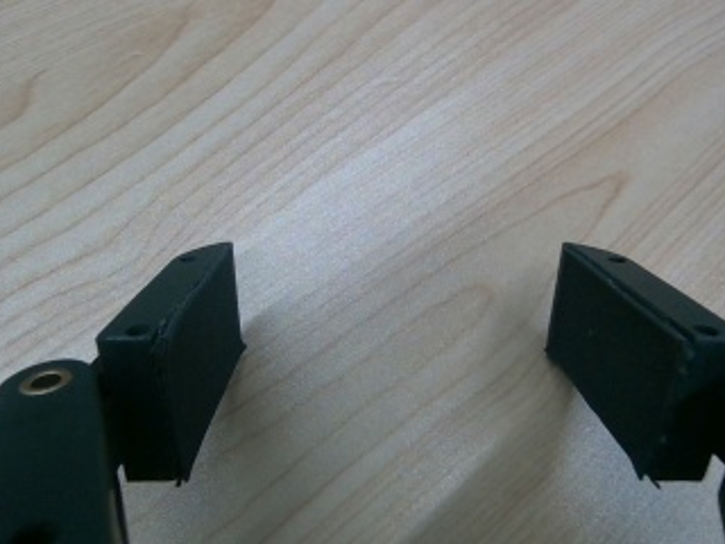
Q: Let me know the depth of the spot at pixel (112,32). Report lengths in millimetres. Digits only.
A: 151
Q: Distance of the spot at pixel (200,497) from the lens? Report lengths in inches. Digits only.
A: 3.6
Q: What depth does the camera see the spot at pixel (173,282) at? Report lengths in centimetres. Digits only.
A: 7.7
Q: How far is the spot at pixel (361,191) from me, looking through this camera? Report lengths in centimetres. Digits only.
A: 12.4
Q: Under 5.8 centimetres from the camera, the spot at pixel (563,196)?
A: No.
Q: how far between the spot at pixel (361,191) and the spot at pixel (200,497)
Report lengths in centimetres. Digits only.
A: 7.6
